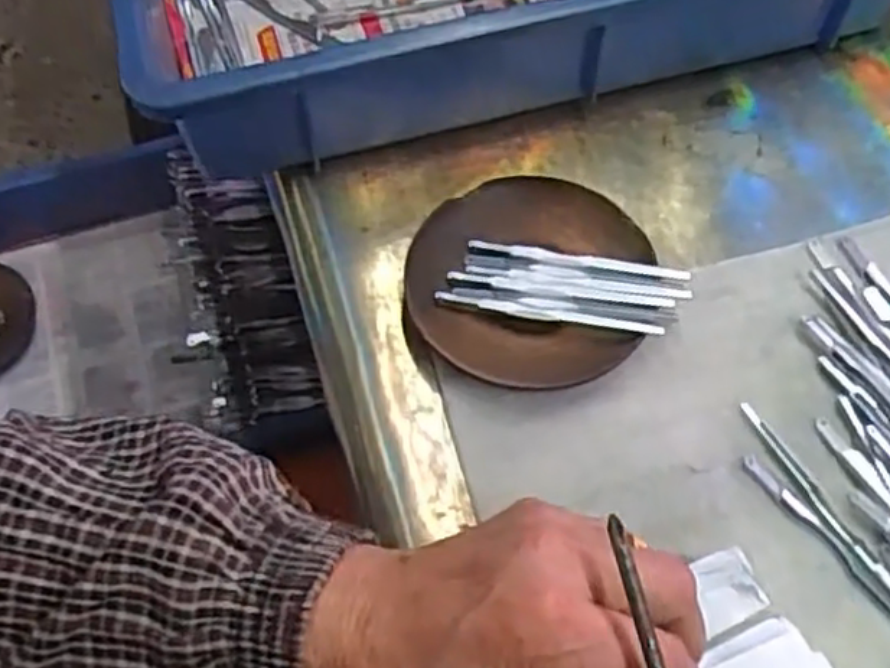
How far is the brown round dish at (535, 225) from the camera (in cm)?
42.5
